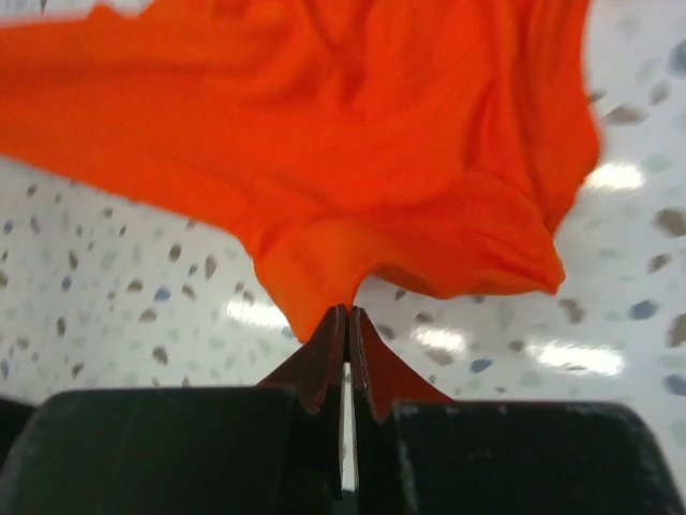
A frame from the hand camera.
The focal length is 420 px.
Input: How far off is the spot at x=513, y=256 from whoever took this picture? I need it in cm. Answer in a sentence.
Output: Seen from the camera, the spot at x=513, y=256 lies at a depth of 27.6 cm.
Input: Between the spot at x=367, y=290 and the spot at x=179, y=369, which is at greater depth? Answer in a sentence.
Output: When the spot at x=367, y=290 and the spot at x=179, y=369 are compared by camera distance, the farther is the spot at x=179, y=369.
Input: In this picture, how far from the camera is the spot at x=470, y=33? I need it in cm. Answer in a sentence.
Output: Looking through the camera, the spot at x=470, y=33 is about 28.0 cm away.
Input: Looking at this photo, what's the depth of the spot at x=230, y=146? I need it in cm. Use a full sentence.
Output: The distance between the camera and the spot at x=230, y=146 comes out to 33.9 cm.
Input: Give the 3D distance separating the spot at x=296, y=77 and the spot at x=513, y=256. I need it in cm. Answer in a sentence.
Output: The direct distance between the spot at x=296, y=77 and the spot at x=513, y=256 works out to 20.3 cm.
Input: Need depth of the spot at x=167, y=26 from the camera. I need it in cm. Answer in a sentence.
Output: The camera is separated from the spot at x=167, y=26 by 33.4 cm.
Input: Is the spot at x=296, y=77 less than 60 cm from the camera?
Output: Yes
